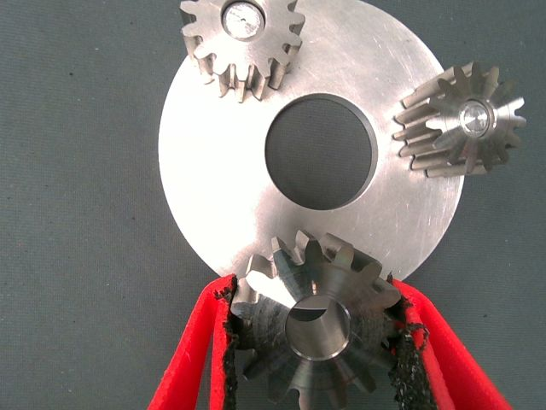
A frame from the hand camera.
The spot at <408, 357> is 8.4 cm above the table.
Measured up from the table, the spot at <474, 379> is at 9.3 cm.
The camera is 15.0 cm above the table.
